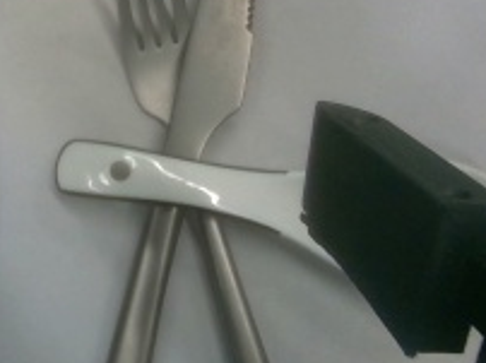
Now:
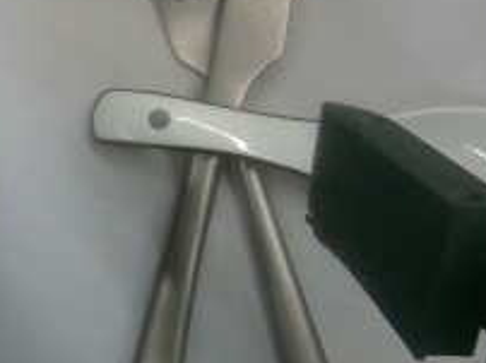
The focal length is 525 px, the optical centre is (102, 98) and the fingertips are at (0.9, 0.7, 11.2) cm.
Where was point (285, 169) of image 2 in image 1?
[244, 221]
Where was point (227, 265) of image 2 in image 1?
[187, 312]
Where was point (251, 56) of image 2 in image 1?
[211, 107]
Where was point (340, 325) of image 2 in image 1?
out of view
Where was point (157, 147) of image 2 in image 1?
[119, 199]
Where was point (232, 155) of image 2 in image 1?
[192, 207]
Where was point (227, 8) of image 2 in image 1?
[188, 59]
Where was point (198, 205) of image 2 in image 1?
[159, 255]
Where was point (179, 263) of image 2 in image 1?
[142, 306]
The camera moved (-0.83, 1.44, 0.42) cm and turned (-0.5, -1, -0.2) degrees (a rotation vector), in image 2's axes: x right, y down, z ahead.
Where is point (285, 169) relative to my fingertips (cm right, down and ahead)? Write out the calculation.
Same point in image 1: (244, 221)
Lens distortion: small
Corrected for the turn = (244, 221) rotated by (0.5, 1, 0.2) degrees = (253, 217)
Shift in y = 217 − 169 = 48 px
Pixels from centre = 217 − 98 = 119 px
Depth = (focal length × move down − pixels from centre × move ahead) ÷ shift = (525 × 1.44 − 119 × 0.42) ÷ 48 = (756 − 49.98) ÷ 48 = 706.02 ÷ 48 = 14.7 cm
Right of the camera = (x − centre x) × depth ÷ focal length = (285 − 102) × 14.7 ÷ 525 = 5.1 cm
Down from the camera = (y − centre y) × depth ÷ focal length = (169 − 98) × 14.7 ÷ 525 = 2.0 cm
Offset = (right, down, depth) − fingertips = (5.1, 2.0, 14.7) − (0.9, 0.7, 11.2) = (4.2, 1.3, 3.5) cm
Would the fingertips close on that exact spot? no
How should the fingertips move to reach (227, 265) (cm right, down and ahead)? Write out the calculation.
Same point in image 1: (187, 312)
Lens distortion: small
Corrected for the turn = (187, 312) rotated by (0.5, 1, 0.2) degrees = (195, 308)
Shift in y = 308 − 265 = 43 px
Pixels from centre = 308 − 98 = 210 px
Depth = (focal length × move down − pixels from centre × move ahead) ÷ shift = (525 × 1.44 − 210 × 0.42) ÷ 43 = (756 − 88.2) ÷ 43 = 667.8 ÷ 43 = 15.5 cm
Right of the camera = (x − centre x) × depth ÷ focal length = (227 − 102) × 15.5 ÷ 525 = 3.7 cm
Down from the camera = (y − centre y) × depth ÷ focal length = (265 − 98) × 15.5 ÷ 525 = 4.9 cm
Offset = (right, down, depth) − fingertips = (3.7, 4.9, 15.5) − (0.9, 0.7, 11.2) = (2.8, 4.2, 4.3) cm
Would the fingertips close on that exact spot? no
